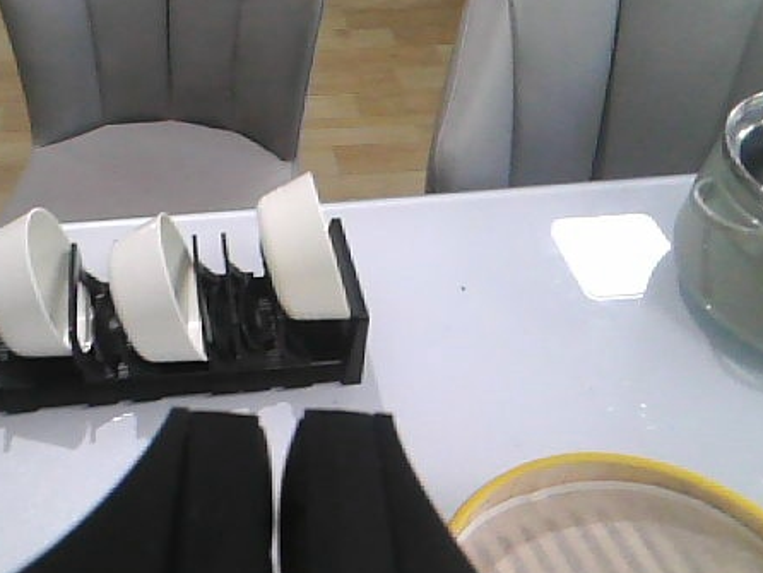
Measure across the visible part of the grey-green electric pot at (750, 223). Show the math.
Actual size ≈ 20.6 cm
Opposite edges: (749, 98), (749, 342)
Size in pixels = 342 − 98 = 244 px
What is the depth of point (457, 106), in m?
0.928
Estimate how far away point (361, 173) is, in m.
2.362
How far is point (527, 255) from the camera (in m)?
0.797
